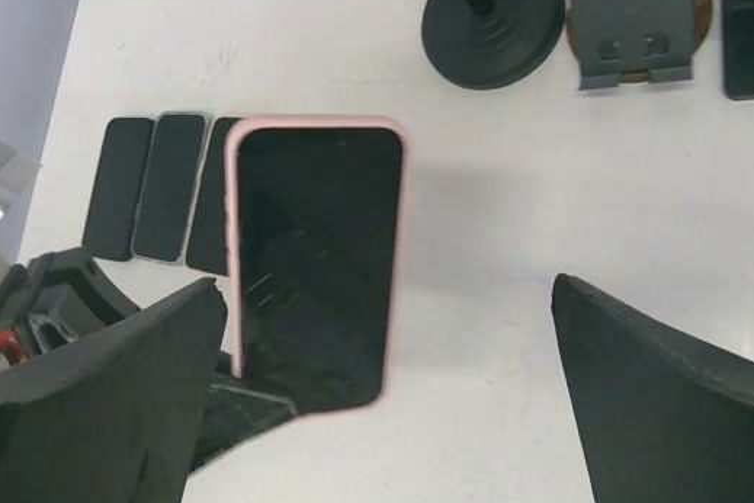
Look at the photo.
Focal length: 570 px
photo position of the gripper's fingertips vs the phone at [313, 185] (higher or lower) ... lower
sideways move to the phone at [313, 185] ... 0.03 metres left
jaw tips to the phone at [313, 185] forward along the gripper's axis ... 0.08 metres
